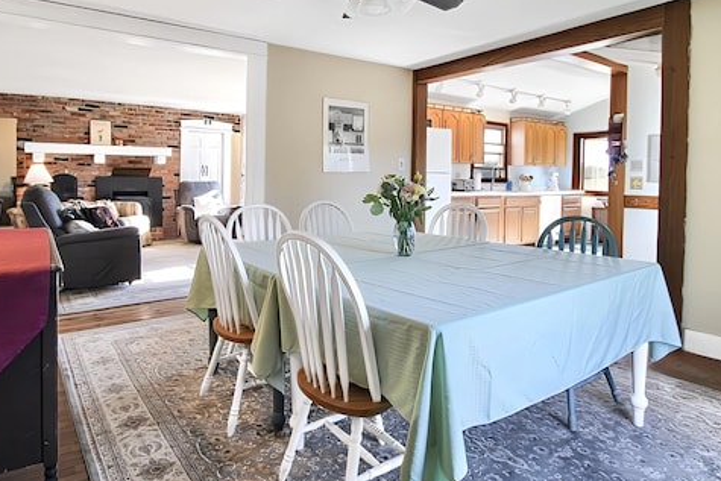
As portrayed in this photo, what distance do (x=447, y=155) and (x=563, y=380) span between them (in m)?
4.60

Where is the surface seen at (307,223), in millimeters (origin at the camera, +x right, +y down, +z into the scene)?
(-394, -128, 3510)

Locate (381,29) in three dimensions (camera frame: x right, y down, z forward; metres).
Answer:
(0.17, -1.70, 3.77)

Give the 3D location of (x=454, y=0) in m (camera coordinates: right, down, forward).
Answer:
(0.48, -1.24, 2.43)

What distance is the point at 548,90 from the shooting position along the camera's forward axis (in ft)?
23.1

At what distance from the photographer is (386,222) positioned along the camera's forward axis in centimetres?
527

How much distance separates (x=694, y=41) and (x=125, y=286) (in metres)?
5.15

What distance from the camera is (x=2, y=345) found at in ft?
4.53

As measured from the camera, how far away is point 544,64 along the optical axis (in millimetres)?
5678

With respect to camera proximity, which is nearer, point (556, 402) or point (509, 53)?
point (556, 402)

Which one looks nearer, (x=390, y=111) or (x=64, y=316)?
(x=64, y=316)

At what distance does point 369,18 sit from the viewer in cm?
350

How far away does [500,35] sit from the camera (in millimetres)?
3943

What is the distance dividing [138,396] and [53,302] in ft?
3.69

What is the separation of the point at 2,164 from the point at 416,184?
7.34 m

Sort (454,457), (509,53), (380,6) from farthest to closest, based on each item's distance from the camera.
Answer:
(509,53) > (380,6) > (454,457)

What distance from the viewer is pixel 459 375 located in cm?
130

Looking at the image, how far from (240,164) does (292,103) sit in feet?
16.7

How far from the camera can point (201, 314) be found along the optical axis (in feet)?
8.36

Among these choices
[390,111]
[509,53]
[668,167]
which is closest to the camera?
[668,167]

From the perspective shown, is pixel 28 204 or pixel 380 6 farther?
pixel 28 204

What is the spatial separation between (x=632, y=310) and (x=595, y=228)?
0.76 m

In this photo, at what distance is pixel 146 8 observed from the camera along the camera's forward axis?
3336 millimetres
